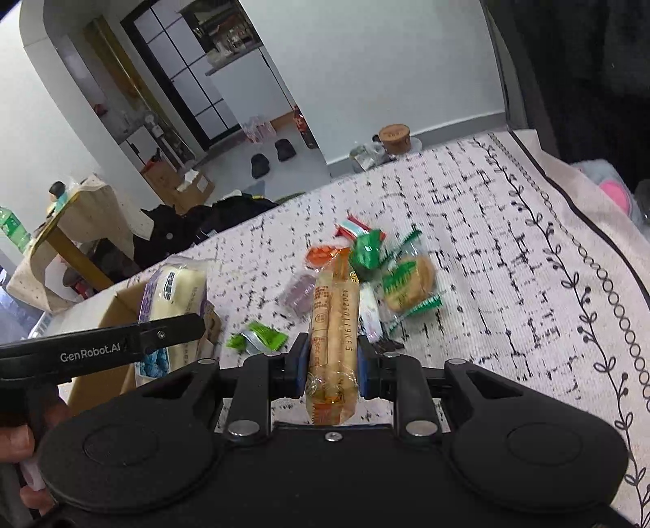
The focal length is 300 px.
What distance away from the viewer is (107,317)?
0.342 metres

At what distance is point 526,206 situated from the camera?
251mm

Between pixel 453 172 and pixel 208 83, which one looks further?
pixel 208 83

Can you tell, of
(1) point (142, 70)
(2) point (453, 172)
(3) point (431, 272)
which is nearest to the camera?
(3) point (431, 272)

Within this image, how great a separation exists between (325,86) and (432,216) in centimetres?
108.1

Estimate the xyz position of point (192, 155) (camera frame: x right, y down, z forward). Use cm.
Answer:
(-153.5, -121.6, 289.4)

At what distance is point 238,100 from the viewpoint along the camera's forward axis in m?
2.191

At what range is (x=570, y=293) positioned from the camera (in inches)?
7.38

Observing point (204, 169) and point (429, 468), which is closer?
point (429, 468)

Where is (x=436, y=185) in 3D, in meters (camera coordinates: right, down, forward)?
(0.124, -0.099, 0.344)

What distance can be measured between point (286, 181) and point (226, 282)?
50.34 inches

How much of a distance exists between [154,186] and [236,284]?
5.832 ft

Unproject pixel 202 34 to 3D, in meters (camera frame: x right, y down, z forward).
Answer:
(-1.240, -2.195, 2.020)

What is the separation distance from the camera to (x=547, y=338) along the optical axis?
0.606 ft

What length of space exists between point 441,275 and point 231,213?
107.1cm

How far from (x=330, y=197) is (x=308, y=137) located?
1420mm

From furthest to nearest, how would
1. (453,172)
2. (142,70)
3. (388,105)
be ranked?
1. (142,70)
2. (388,105)
3. (453,172)

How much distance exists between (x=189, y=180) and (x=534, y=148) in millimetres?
2053

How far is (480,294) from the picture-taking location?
238mm

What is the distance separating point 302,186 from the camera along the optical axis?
4.929ft

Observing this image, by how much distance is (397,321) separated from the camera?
252 mm

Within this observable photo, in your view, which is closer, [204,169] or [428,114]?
[428,114]

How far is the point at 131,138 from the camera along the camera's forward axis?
2146 mm
